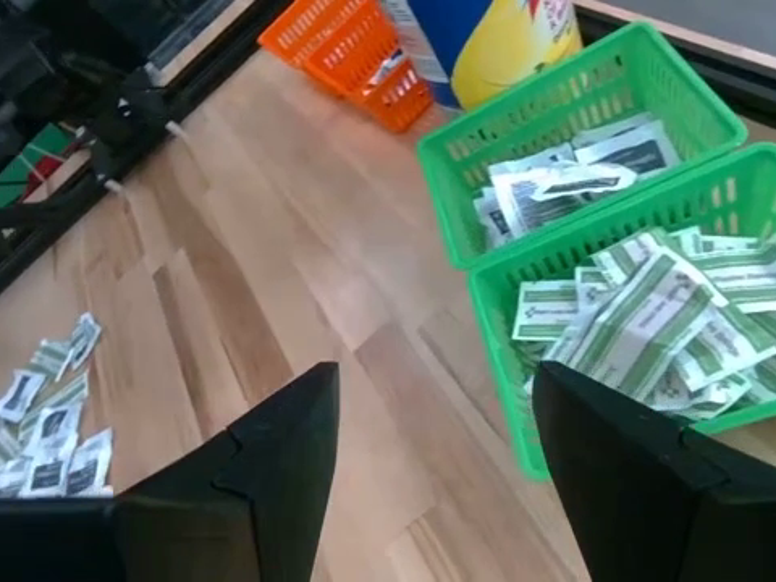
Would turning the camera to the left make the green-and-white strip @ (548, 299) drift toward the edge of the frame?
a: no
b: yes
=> b
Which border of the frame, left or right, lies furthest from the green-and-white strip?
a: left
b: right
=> a
